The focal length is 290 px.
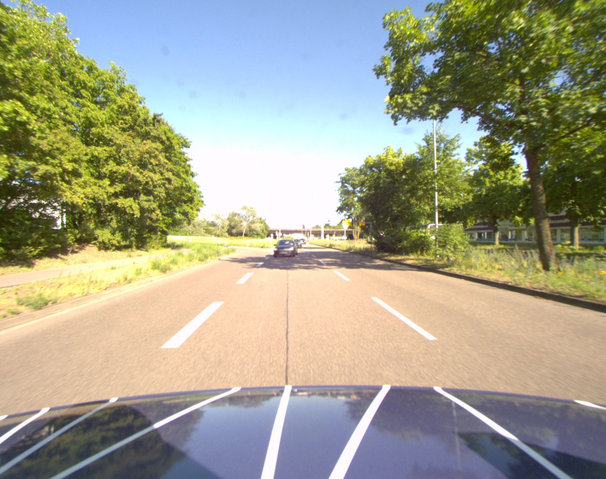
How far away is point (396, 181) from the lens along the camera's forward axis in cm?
2010

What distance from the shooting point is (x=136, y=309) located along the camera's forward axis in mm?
6980

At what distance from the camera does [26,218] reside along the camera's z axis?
1110 cm

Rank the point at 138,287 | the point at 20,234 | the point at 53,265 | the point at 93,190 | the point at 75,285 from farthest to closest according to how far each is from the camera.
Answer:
the point at 93,190 → the point at 53,265 → the point at 20,234 → the point at 138,287 → the point at 75,285

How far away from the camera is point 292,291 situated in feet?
29.3

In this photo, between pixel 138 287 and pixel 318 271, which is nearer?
pixel 138 287

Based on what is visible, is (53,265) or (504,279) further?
(53,265)

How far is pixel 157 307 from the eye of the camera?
7178mm

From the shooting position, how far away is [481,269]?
34.6 ft

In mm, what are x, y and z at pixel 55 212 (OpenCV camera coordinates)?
(-14523, -1592, 16261)

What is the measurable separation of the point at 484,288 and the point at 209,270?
12.0 m

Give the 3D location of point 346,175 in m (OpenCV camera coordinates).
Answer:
(5.23, -7.75, 35.84)

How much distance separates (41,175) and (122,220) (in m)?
9.56

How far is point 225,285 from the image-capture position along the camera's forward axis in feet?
34.6

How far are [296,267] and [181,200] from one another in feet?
49.0

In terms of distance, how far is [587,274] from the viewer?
9.05 m

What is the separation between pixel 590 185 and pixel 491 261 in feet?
72.7

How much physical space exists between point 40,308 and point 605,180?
3353 cm

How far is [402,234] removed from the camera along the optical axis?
20531 millimetres

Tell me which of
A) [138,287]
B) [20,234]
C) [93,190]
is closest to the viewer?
[138,287]

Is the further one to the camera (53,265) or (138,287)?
(53,265)

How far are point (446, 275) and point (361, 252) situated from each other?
13587 millimetres

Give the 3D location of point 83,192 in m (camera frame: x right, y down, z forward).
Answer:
(-10.23, -2.17, 12.97)
